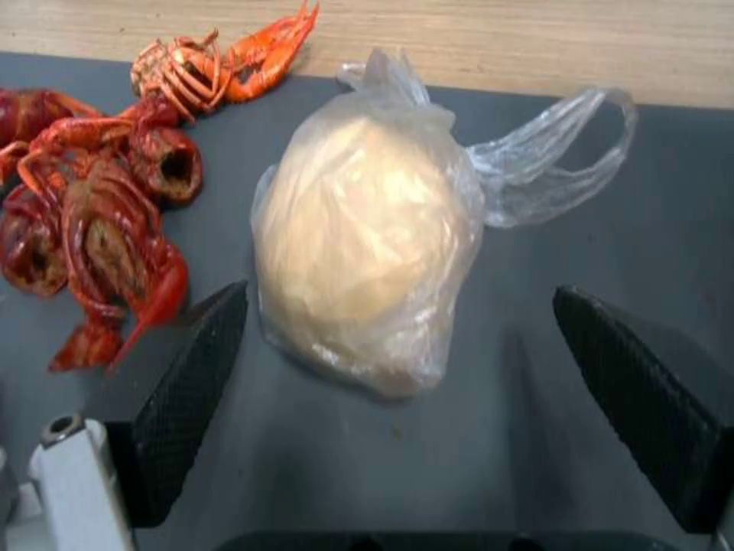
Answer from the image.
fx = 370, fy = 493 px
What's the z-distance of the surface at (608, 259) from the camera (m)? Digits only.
0.157

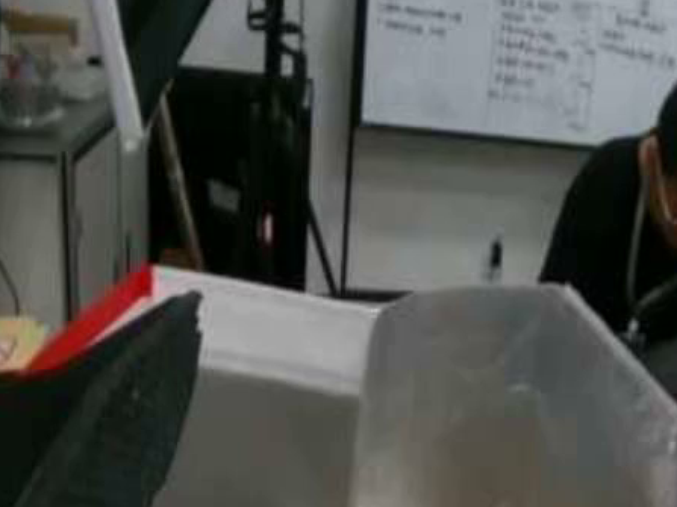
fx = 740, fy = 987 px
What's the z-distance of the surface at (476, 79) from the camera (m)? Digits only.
2.363

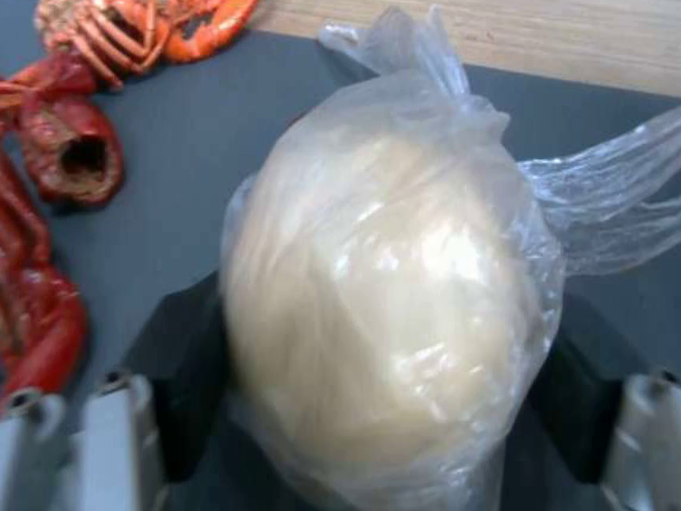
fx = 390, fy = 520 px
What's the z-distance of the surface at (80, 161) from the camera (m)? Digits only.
0.139

